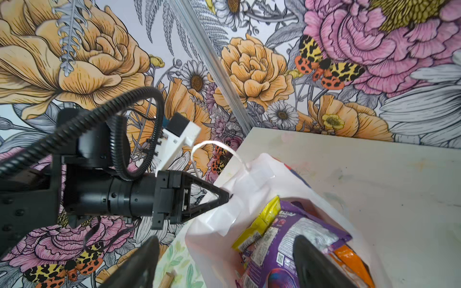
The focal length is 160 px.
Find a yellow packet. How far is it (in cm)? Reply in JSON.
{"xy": [253, 232], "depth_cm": 31.1}
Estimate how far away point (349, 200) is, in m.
0.38
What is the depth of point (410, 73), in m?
0.31
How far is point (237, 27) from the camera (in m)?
0.46
